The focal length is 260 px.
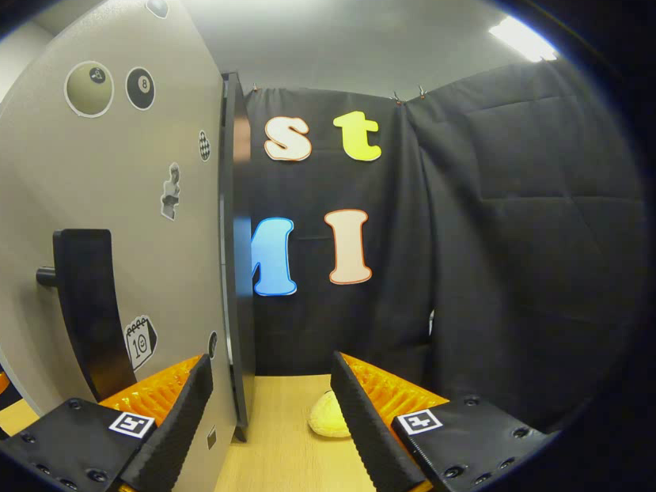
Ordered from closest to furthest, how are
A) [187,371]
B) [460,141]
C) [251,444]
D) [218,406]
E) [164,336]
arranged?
[187,371], [164,336], [218,406], [251,444], [460,141]

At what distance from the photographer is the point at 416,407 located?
0.085 metres

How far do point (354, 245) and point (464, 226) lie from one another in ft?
1.397

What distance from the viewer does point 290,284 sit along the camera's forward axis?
86.2 cm

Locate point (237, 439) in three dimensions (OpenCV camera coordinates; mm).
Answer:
(-175, 523, 408)

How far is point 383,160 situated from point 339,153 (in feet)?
0.645

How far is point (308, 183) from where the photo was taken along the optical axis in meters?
0.938

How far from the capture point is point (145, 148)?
6.45 inches

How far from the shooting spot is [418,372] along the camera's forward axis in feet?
2.963

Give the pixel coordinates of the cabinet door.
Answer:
[109,224]

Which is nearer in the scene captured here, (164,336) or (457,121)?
(164,336)

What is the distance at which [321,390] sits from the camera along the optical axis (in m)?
0.718

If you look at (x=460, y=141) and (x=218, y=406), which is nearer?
(x=218, y=406)

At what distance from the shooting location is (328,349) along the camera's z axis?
90.1cm

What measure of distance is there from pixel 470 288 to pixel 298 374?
2.381 feet

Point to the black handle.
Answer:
(89,311)

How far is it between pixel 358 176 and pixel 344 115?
0.371 meters

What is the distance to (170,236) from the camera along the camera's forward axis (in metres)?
0.212

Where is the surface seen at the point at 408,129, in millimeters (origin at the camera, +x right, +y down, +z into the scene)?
(416, -619, 1062)
